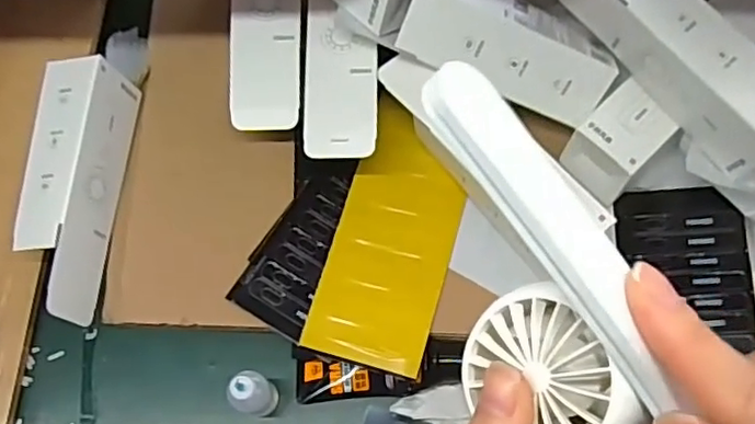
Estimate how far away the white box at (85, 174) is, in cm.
61.1
